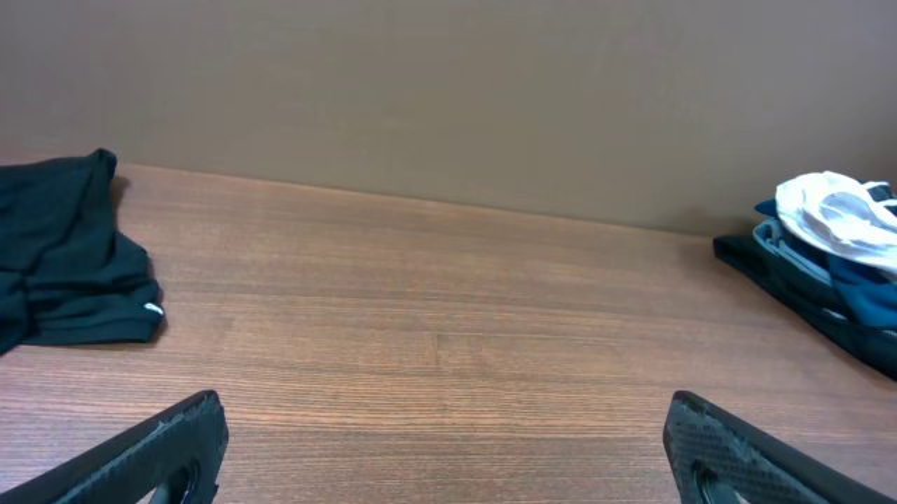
Please report the left/right offset of the black garment at column 79, row 291 from the gripper. In mm, please. Answer: 269 mm to the left
Give me the range from the camera to the black garment at column 79, row 291. In mm, please. Answer: 328 mm
